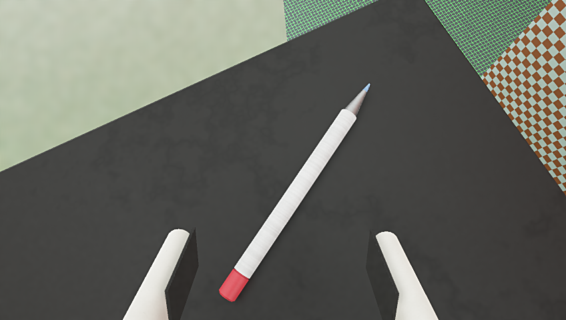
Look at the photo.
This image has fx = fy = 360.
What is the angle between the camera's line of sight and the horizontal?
74°
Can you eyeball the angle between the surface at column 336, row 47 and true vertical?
90°
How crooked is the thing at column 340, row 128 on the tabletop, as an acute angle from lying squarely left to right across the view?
56°
